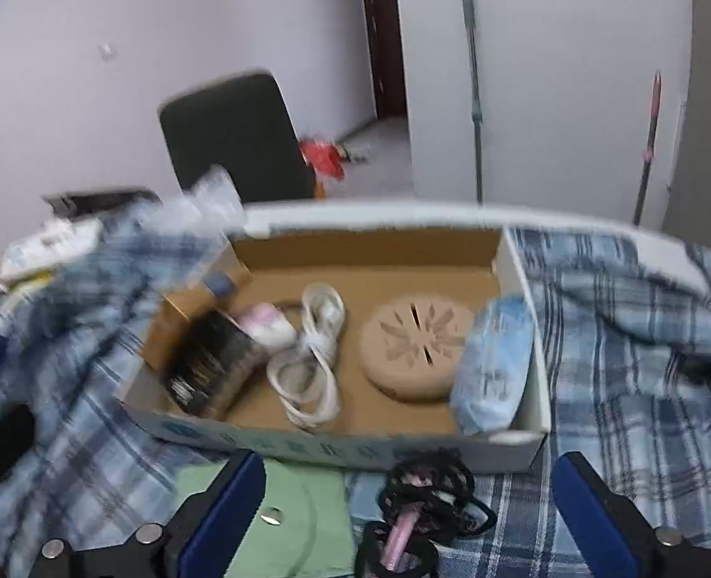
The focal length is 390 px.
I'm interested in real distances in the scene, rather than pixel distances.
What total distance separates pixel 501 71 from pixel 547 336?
115.2 centimetres

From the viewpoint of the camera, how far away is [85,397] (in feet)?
0.80

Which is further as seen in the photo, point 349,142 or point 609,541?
point 349,142

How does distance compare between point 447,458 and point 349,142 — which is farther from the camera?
point 349,142

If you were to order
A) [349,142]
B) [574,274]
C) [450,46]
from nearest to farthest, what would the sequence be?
[574,274]
[450,46]
[349,142]

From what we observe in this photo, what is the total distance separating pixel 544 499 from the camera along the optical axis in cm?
15.3

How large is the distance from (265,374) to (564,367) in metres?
0.20

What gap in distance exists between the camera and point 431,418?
0.20 metres

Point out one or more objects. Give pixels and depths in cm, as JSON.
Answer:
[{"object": "pale blue soft pack", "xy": [494, 367], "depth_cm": 17.0}]

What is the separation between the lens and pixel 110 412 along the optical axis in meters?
0.24

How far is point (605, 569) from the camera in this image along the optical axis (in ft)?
0.17

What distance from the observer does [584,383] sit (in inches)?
8.01

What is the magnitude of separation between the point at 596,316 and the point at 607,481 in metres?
0.13

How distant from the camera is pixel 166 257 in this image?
350mm

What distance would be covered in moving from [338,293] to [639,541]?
0.27 metres

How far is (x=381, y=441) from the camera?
159mm

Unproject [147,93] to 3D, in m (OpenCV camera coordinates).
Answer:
(-1.067, -1.019, 1.560)

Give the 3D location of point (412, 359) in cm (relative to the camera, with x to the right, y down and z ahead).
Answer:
(3.3, 4.1, 22.1)
